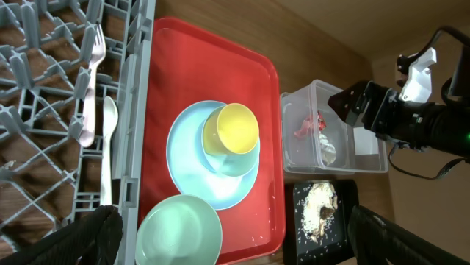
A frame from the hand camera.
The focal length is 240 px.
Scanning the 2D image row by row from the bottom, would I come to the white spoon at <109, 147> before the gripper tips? Nope.
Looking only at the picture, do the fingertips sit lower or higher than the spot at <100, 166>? Lower.
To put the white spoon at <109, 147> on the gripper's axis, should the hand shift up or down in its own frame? Down.
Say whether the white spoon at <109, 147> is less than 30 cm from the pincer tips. Yep.
